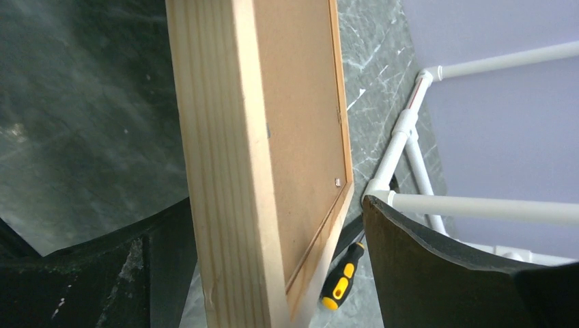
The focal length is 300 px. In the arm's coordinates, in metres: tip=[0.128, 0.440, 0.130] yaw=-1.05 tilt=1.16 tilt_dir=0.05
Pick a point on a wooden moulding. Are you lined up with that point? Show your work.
Wooden moulding: at (242, 78)
Going straight down, the gripper lands at: (280, 199)
Gap right in the picture ≈ -0.062 m
Gap up in the picture ≈ 0.032 m
Picture right, in the arm's axes = (cos(yaw), sin(yaw)) = (cos(-1.05), sin(-1.05)) = (0.498, -0.867)
Picture up, in the arm's axes = (-sin(yaw), cos(yaw)) = (0.867, 0.498)
Move = gap right * picture right + gap up * picture up = -0.062 * (0.498, -0.867) + 0.032 * (0.867, 0.498) = (-0.003, 0.070) m
Target = tip + move = (0.128, 0.440) + (-0.003, 0.070) = (0.125, 0.510) m
Distance to move = sqrt((-0.003)^2 + 0.070^2) = 0.070 m
Lined up (within 0.02 m)? 0.070 >= 0.02, so no
